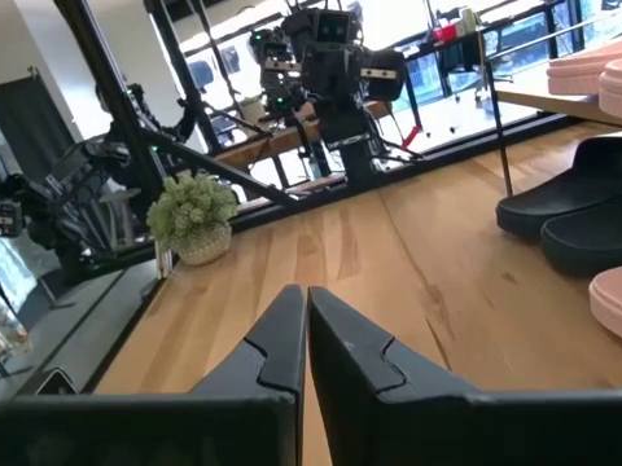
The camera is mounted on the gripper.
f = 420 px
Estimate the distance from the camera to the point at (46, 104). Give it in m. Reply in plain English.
The point at (46, 104) sits about 3.13 m away.
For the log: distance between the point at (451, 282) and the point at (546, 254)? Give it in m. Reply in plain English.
The distance is about 0.08 m.
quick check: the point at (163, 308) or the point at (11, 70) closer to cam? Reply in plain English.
The point at (163, 308), it seems.
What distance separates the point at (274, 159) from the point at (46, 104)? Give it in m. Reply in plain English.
Just about 2.38 m.
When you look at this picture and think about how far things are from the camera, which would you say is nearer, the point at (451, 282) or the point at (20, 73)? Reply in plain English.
The point at (451, 282) is closest.
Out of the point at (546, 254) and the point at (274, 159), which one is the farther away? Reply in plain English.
the point at (274, 159)
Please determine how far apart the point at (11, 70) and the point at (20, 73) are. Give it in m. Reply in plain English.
Best guess: 0.07 m.
